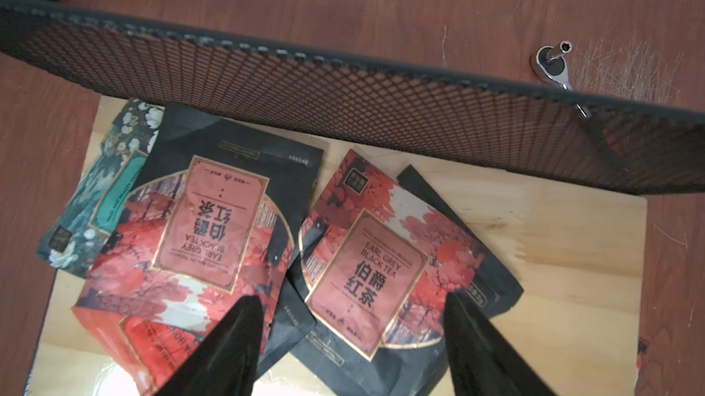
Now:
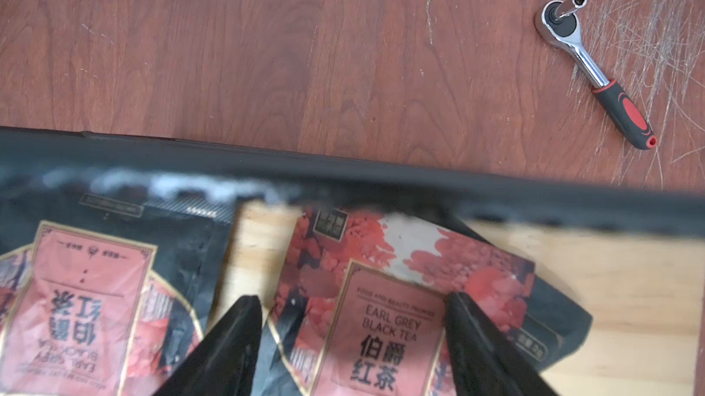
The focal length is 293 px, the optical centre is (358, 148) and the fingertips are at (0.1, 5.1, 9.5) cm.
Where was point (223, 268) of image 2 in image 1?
[307, 202]
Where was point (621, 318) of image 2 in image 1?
[586, 260]
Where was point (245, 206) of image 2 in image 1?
[325, 159]
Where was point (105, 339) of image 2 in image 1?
[231, 237]
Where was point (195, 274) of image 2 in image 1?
[292, 200]
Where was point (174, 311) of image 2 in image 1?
[277, 224]
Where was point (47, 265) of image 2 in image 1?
[196, 184]
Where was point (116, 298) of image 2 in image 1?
[241, 210]
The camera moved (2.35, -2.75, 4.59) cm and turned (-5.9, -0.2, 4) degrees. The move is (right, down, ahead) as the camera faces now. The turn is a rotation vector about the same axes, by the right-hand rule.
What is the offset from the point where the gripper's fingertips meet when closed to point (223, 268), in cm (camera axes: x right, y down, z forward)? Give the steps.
Match in image 1: (307, 202)
Lens distortion: small
Corrected for the turn = (307, 202) rotated by (5.9, 0.2, -4) degrees = (312, 175)
Shift in y = 175 - 268 = -93 px
Pixels from centre = 175 - 148 = 27 px
Depth = (focal length · move down - pixels from centre · move ahead) / shift = (293 · (-2.75) - 27 · 4.59) / (-93) = (-805.75 - 123.93) / (-93) = -929.68 / (-93) = 10.0 cm
Right of the camera ≈ -4.6 cm
Down from the camera ≈ 3.8 cm
From the fingertips = (right, down, depth) - fingertips = (-4.6, 3.8, 10.0) - (0.1, 5.1, 9.5) = (-4.7, -1.3, 0.5) cm
Between the fingers? maybe
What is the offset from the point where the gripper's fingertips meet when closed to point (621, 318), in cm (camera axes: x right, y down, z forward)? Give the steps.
Match in image 1: (586, 260)
Lens distortion: small
Corrected for the turn = (586, 260) rotated by (5.9, 0.2, -4) degrees = (587, 211)
Shift in y = 211 - 318 = -107 px
Pixels from centre = 211 - 148 = 63 px
Depth = (focal length · move down - pixels from centre · move ahead) / shift = (293 · (-2.75) - 63 · 4.59) / (-107) = (-805.75 - 289.17) / (-107) = -1094.92 / (-107) = 10.2 cm
Right of the camera ≈ 9.2 cm
Down from the camera ≈ 5.5 cm
From the fingertips = (right, down, depth) - fingertips = (9.2, 5.5, 10.2) - (0.1, 5.1, 9.5) = (9.1, 0.4, 0.7) cm
Between the fingers? no
